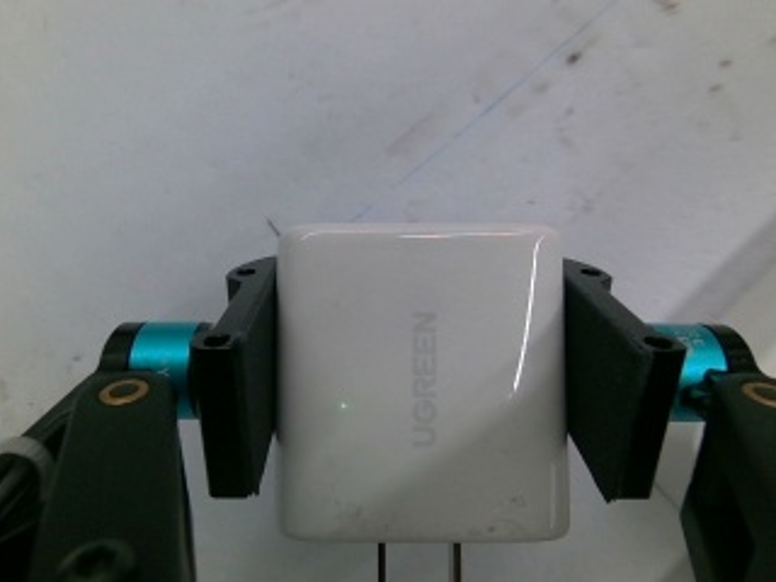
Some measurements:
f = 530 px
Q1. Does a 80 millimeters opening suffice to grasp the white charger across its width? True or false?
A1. true

